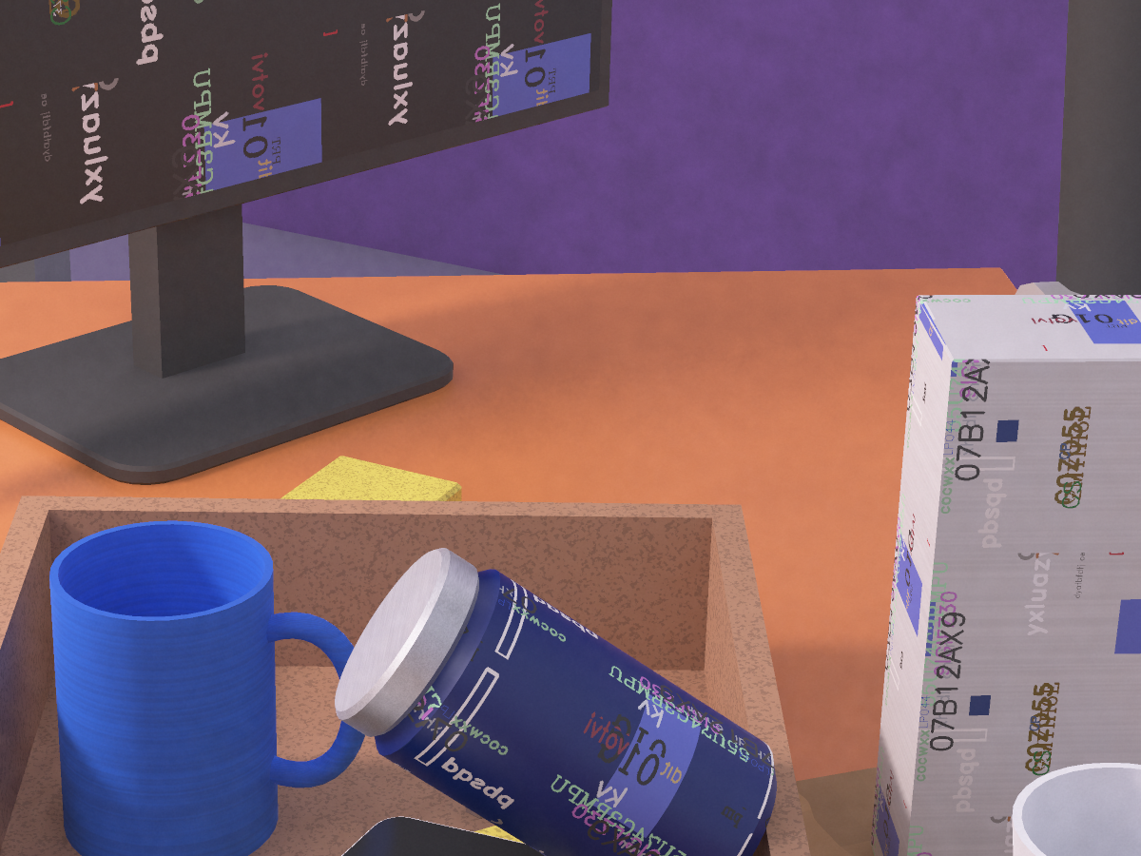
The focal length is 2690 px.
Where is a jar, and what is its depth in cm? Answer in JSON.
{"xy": [549, 723], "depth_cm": 86.2}
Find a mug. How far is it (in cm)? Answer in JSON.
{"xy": [176, 691], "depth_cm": 95.9}
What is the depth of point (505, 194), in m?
3.82
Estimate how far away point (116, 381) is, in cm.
139.8
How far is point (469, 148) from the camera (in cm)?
382.1
